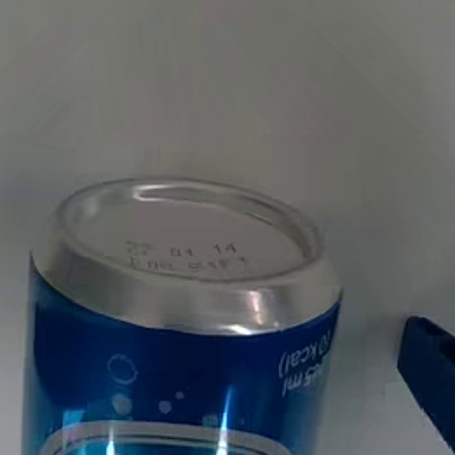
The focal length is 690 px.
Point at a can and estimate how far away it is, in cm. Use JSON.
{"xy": [182, 448], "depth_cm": 9.6}
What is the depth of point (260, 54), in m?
0.13
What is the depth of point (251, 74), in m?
0.13
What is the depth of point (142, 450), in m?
0.10
